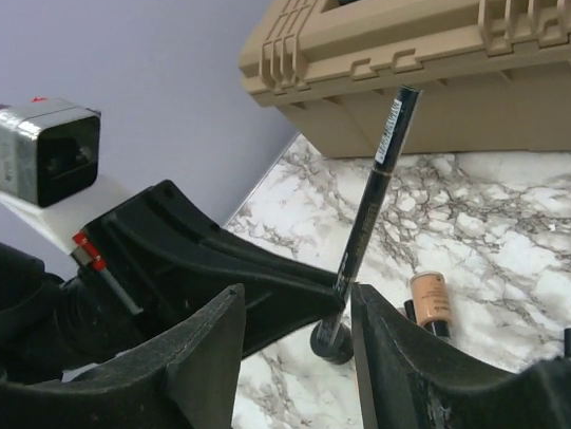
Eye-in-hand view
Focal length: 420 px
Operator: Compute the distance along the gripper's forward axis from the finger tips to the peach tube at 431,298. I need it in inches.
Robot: 5.6 in in the pointing direction.
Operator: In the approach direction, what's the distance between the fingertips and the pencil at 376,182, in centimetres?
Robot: 5.0 cm ahead.
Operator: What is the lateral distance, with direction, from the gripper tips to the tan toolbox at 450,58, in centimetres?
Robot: It's 12.6 cm to the right.
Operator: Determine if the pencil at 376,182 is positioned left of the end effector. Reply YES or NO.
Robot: NO.
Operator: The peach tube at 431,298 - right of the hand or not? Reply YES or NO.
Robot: YES.
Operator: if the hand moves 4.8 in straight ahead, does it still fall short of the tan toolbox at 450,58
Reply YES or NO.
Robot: YES.
